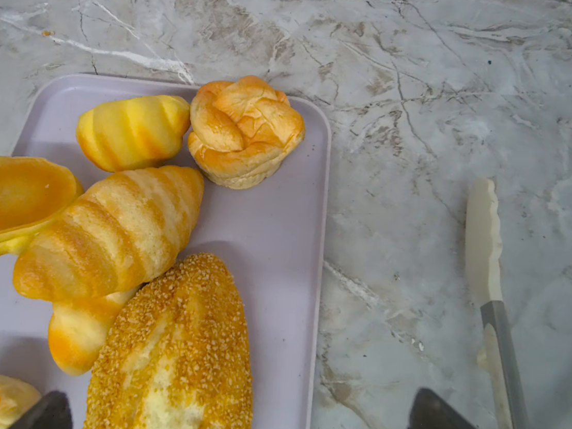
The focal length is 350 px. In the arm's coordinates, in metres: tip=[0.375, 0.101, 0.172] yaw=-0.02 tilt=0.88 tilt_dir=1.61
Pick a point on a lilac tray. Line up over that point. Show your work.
Lilac tray: pixel (259, 227)
Where the gripper would land: (252, 388)
Gap right in the picture ≈ 0.007 m
Gap up in the picture ≈ 0.106 m
Picture right, in the arm's axes = (cos(yaw), sin(yaw)) = (cos(-0.02), sin(-0.02)) = (1.000, -0.020)
Picture up, in the arm's axes = (-sin(yaw), cos(yaw)) = (0.020, 1.000)
Move = gap right · picture right + gap up · picture up = 0.007 · (1.000, -0.020) + 0.106 · (0.020, 1.000) = (0.009, 0.106) m
Goal = tip + move = (0.375, 0.101) + (0.009, 0.106) = (0.384, 0.207) m
Length of the move = √(0.009² + 0.106²) = 0.106 m
Lined up already (within 0.02 m)? 0.106 ≥ 0.02, so no
